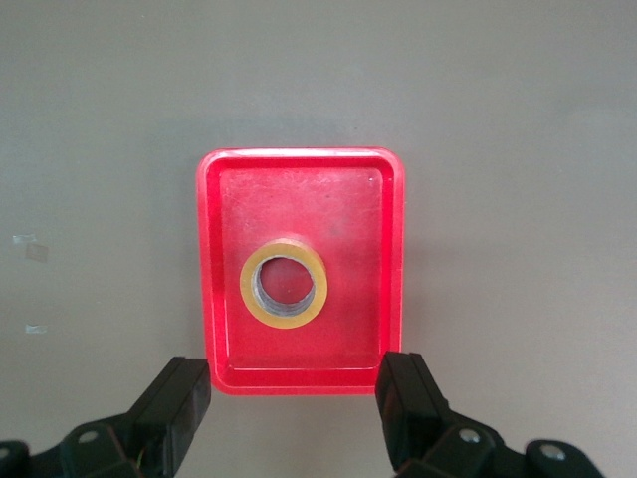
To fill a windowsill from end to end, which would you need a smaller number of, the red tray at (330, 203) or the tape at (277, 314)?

the red tray

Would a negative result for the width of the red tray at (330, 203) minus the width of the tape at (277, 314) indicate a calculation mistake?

yes

